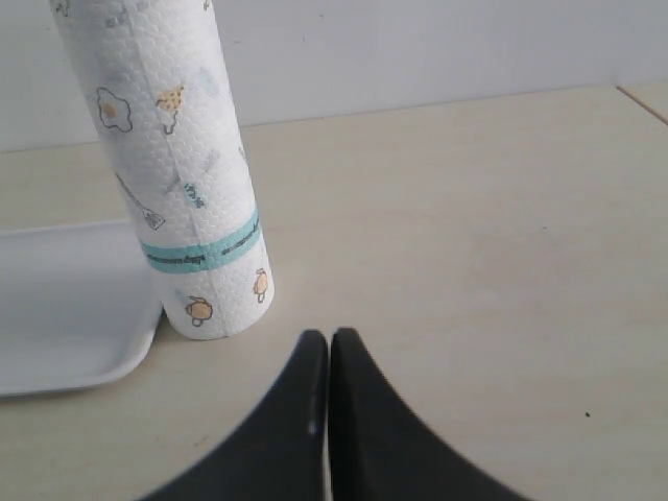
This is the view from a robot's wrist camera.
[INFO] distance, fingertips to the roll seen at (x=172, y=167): 211 millimeters
